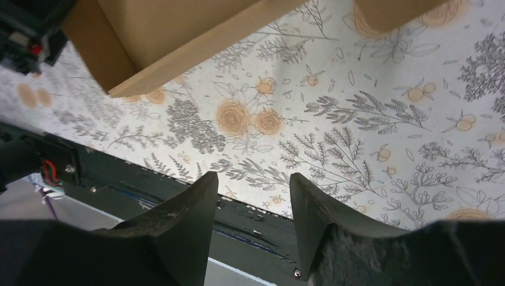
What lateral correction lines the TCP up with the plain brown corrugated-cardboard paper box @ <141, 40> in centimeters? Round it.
Left 12 cm
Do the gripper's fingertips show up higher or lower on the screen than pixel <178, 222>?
Higher
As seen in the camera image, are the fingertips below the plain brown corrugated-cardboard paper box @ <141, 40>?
Yes
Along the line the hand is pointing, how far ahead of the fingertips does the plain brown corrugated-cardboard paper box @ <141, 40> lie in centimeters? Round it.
Around 17 cm
